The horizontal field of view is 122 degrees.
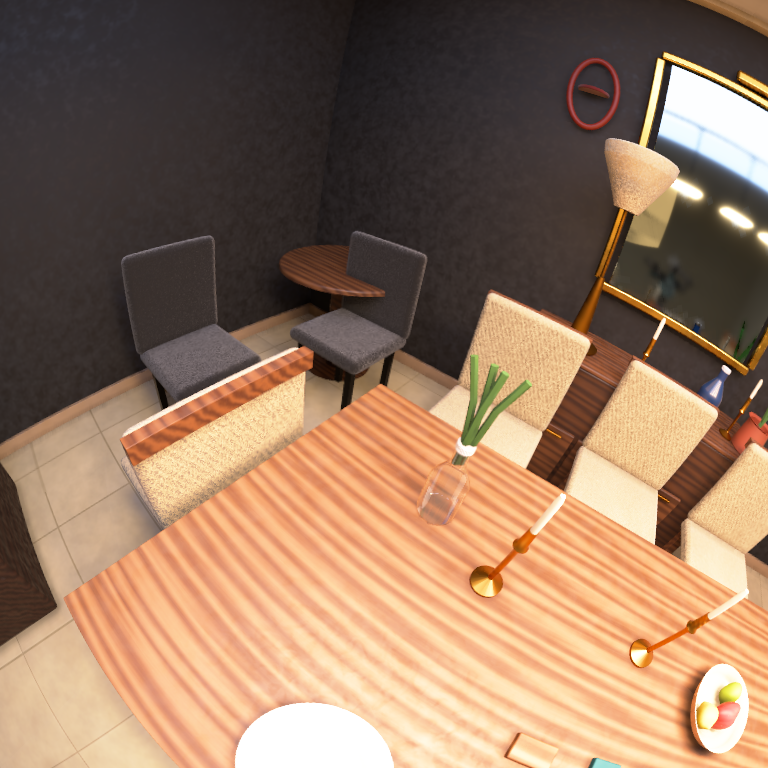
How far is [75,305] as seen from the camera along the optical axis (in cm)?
147.3

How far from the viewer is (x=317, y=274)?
2.008m

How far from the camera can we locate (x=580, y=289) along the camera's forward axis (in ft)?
5.979

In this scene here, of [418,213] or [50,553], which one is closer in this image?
[50,553]

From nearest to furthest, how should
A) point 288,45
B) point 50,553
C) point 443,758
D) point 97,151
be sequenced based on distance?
point 443,758 → point 50,553 → point 97,151 → point 288,45

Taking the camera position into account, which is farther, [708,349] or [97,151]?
[708,349]

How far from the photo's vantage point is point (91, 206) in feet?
4.236

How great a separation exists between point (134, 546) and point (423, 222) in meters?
2.489

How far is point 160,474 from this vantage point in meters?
0.637

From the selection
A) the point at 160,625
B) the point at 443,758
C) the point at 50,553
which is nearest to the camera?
the point at 443,758

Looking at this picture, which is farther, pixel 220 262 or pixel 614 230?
pixel 220 262

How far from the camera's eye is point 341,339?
6.207 feet

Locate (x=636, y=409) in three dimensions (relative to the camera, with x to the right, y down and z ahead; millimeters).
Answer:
(1107, 112, 1318)

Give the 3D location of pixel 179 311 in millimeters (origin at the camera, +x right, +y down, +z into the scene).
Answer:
(-1023, -363, 1589)

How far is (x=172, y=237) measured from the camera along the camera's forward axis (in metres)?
1.818

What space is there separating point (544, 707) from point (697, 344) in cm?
196.3

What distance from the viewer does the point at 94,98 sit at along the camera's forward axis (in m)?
0.956

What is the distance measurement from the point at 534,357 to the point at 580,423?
0.437m

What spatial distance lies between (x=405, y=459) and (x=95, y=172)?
2020mm

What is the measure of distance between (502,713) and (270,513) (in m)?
0.660

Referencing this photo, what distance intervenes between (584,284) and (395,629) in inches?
76.72

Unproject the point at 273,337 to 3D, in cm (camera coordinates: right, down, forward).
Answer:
(-88.9, -37.4, 280.4)

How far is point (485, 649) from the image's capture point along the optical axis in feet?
1.882
